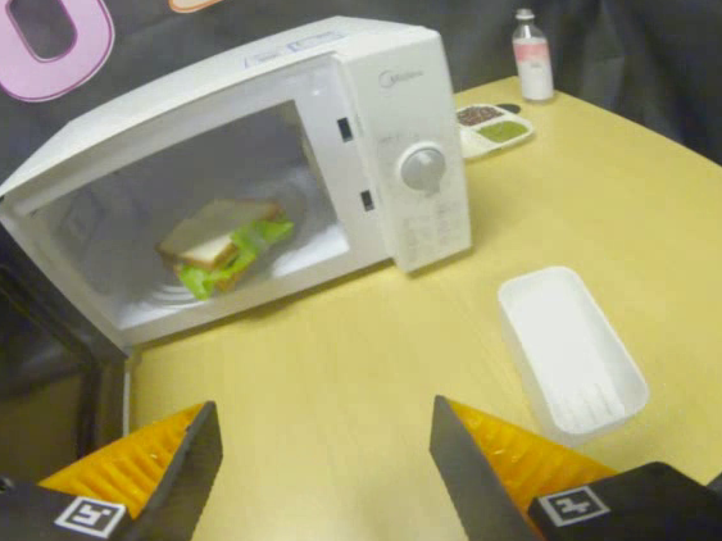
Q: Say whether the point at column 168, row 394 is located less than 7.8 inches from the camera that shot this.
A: No
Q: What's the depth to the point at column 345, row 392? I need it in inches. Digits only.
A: 12.8
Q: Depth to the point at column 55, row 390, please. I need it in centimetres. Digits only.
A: 28.1
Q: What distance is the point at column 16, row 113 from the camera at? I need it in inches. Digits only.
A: 18.2
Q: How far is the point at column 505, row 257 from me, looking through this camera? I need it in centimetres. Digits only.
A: 39.1
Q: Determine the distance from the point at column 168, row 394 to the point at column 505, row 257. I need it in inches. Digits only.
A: 14.6
